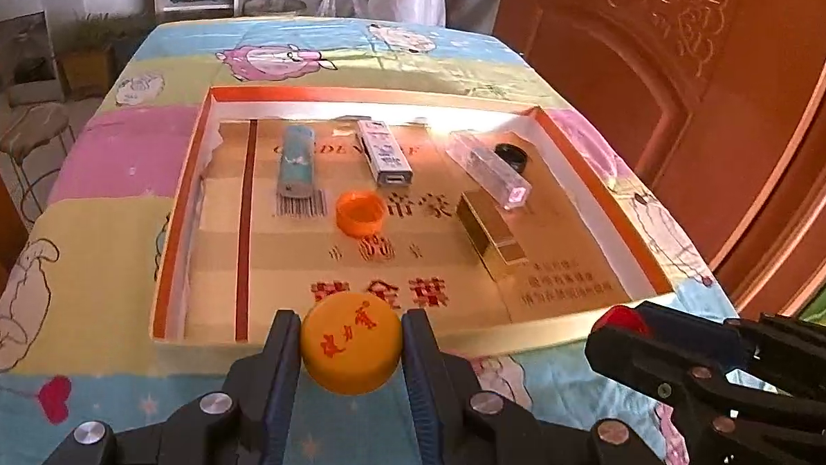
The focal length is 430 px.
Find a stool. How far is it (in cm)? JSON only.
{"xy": [36, 138], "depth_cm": 91.7}
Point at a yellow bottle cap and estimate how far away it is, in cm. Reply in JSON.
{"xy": [351, 350], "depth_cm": 11.0}
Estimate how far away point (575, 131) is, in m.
0.418
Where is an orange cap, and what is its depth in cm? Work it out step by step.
Position in the image: (359, 212)
Endpoints: (360, 190), (360, 240)
Span in the image = 240 - 190 = 50 px
Real span ≈ 3.2 cm
Depth = focal length * real span / span in the image = 430 * 3.2 / 50 = 27.5 cm
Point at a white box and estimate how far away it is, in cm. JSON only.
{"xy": [385, 162], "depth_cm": 29.3}
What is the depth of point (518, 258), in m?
0.237
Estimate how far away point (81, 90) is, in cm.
153.6
